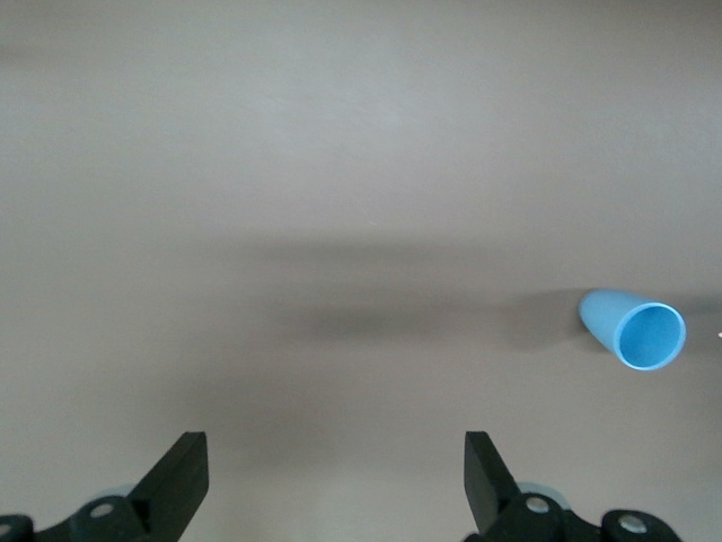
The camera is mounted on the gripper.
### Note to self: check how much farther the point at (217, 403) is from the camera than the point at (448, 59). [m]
0.109

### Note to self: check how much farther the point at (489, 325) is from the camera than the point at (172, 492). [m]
0.459

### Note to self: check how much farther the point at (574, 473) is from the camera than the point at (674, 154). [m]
0.126

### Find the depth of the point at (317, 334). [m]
0.576

